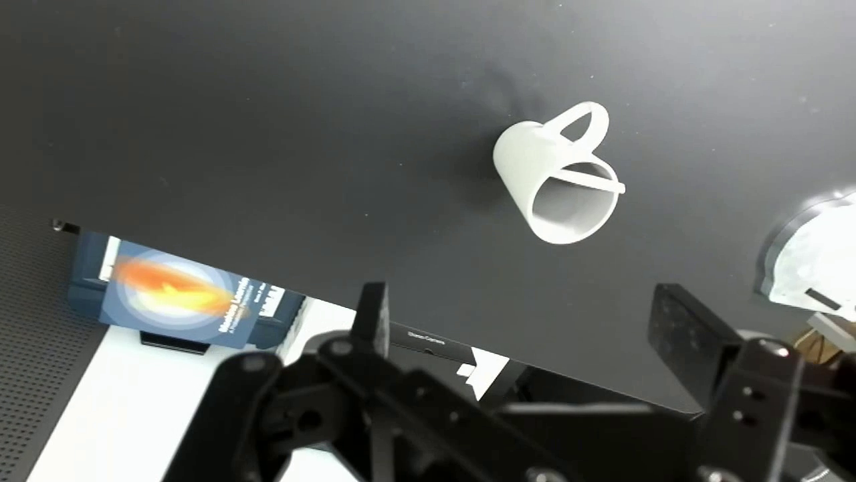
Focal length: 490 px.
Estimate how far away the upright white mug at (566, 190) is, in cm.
49.8
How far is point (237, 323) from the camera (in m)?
0.871
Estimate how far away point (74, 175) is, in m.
0.461
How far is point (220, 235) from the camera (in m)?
0.521
